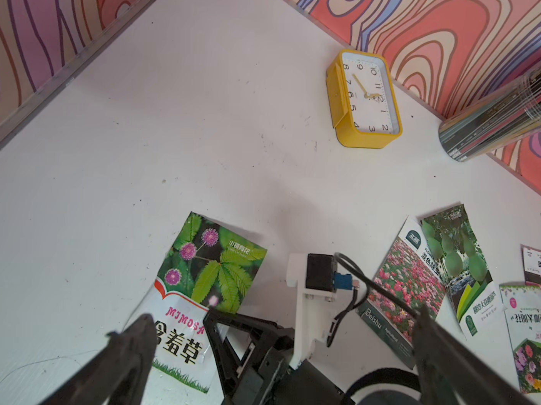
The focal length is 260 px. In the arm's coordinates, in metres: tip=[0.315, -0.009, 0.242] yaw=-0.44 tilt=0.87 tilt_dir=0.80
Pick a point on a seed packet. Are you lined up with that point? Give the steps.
Seed packet: pixel (213, 260)
Going straight down, the gripper lands at: (210, 296)
Offset right in the picture ~ 0.000 m
Offset up in the picture ~ 0.036 m
Picture right, in the arm's axes = (cos(yaw), sin(yaw)) = (cos(-0.44), sin(-0.44)) = (0.905, -0.426)
Picture up, in the arm's axes = (-sin(yaw), cos(yaw)) = (0.426, 0.905)
Move = offset right * picture right + offset up * picture up = 0.000 * (0.905, -0.426) + 0.036 * (0.426, 0.905) = (0.015, 0.033) m
New position = tip + move = (0.315, -0.009) + (0.015, 0.033) = (0.330, 0.024) m
Distance to move = sqrt(0.015**2 + 0.033**2) = 0.036 m
Lined up (within 0.02 m)? 0.036 >= 0.02, so no
